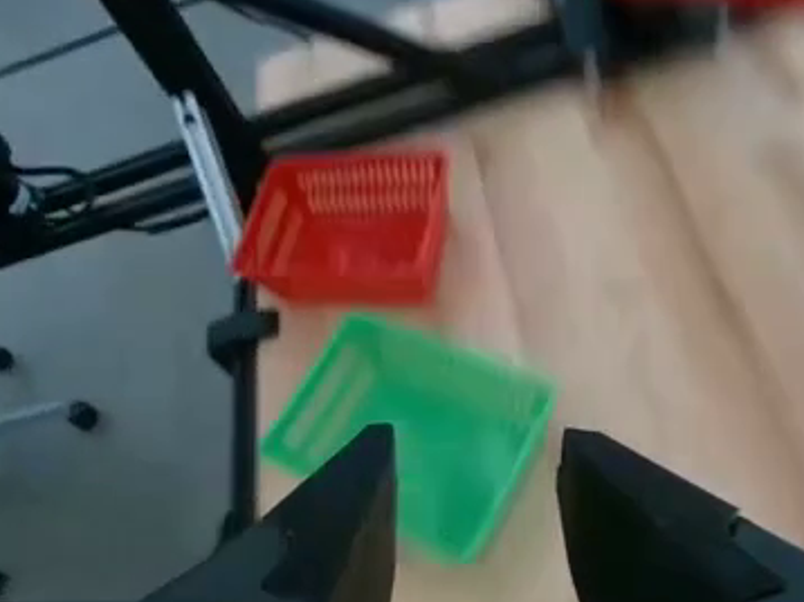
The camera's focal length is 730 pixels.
measured fingertip distance to the green basket at (463, 407) ... 0.38m.
